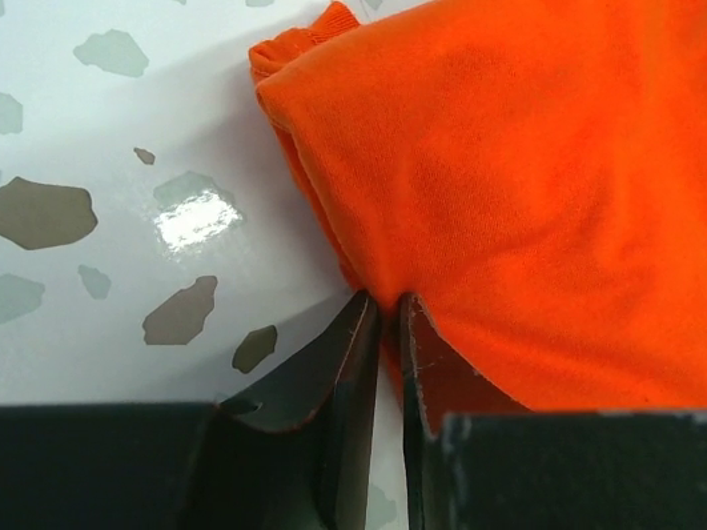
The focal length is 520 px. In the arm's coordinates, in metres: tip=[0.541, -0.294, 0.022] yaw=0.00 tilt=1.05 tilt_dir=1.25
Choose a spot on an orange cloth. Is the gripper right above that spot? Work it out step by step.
Orange cloth: at (534, 149)
Going straight down, the gripper lands at: (388, 300)
Error right in the image ≈ 0.034 m
Error up in the image ≈ 0.043 m
Image right, in the arm's axes = (cos(yaw), sin(yaw)) = (cos(0.00), sin(0.00)) = (1.000, 0.000)
Image up, in the arm's axes = (-sin(yaw), cos(yaw)) = (0.000, 1.000)
Move = error right * image right + error up * image up = 0.034 * (1.000, 0.000) + 0.043 * (0.000, 1.000) = (0.034, 0.043) m
New position = tip + move = (0.541, -0.294) + (0.034, 0.043) = (0.575, -0.251) m
Length of the move = sqrt(0.034^2 + 0.043^2) = 0.055 m
Lined up (within 0.02 m)? 0.055 >= 0.02, so no
